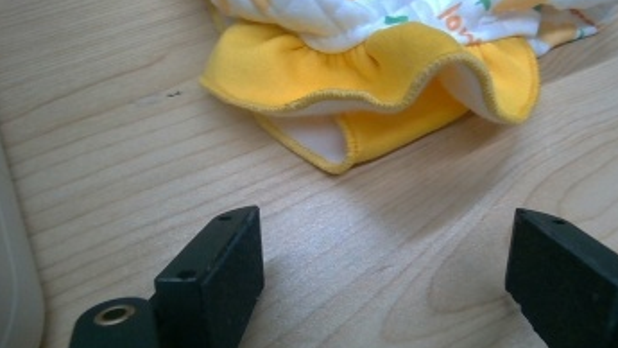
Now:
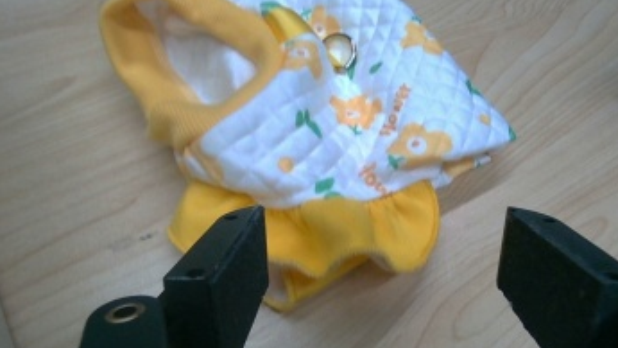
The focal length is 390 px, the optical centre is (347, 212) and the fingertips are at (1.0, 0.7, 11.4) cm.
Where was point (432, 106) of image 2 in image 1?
out of view
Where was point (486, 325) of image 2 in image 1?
[601, 210]
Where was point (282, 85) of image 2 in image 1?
out of view
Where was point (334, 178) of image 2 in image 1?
[407, 16]
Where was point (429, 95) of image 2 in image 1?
out of view
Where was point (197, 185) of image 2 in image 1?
[238, 26]
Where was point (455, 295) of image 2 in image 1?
[559, 173]
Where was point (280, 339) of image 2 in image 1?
[331, 211]
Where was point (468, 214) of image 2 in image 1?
[570, 88]
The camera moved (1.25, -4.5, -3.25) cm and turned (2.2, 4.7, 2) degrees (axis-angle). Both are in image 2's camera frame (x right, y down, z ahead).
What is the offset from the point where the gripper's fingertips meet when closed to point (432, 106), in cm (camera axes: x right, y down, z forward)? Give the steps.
Same point in image 1: out of view, so can't triangulate
Depth ≈ 18.0 cm
Right of the camera = (x - centre x) * depth / focal length = (432 - 347) * 18.0 / 390 = 3.9 cm
Down from the camera = (y - centre y) * depth / focal length = (106 - 212) * 18.0 / 390 = -4.9 cm
Offset = (right, down, depth) - fingertips = (3.9, -4.9, 18.0) - (1.0, 0.7, 11.4) = (2.9, -5.6, 6.6) cm
Between the fingers? no
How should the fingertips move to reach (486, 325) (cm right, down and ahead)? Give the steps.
Same point in image 1: (601, 210)
Lens distortion: small
With the camera's turn undone = (601, 210) rotated by (-2.2, -4.7, -2) degrees = (558, 217)
Disparity in y = 217 - 325 = -108 px
Pixels from centre = 217 - 212 = 5 px
Depth = (focal length * move down - pixels from centre * move ahead) / disparity = (390 * (-4.5) - 5 * (-3.25)) / (-108) = (-1755 - (-16.25)) / (-108) = -1738.75 / (-108) = 16.1 cm
Right of the camera = (x - centre x) * depth / focal length = (486 - 347) * 16.1 / 390 = 5.7 cm
Down from the camera = (y - centre y) * depth / focal length = (325 - 212) * 16.1 / 390 = 4.7 cm
Offset = (right, down, depth) - fingertips = (5.7, 4.7, 16.1) - (1.0, 0.7, 11.4) = (4.7, 4.0, 4.7) cm
Between the fingers? no
